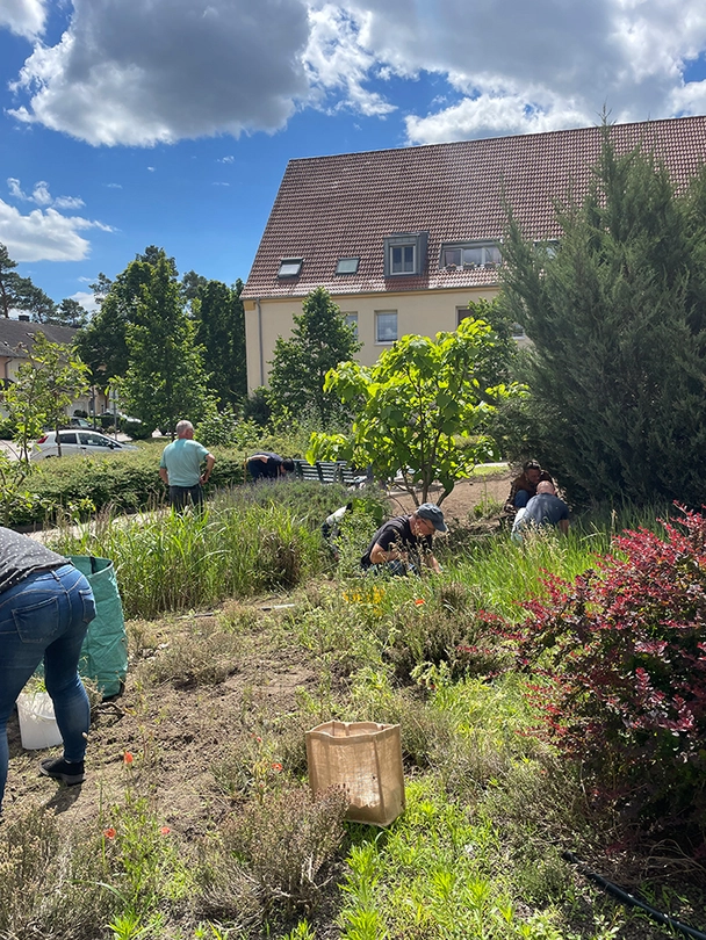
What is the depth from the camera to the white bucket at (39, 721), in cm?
385.9
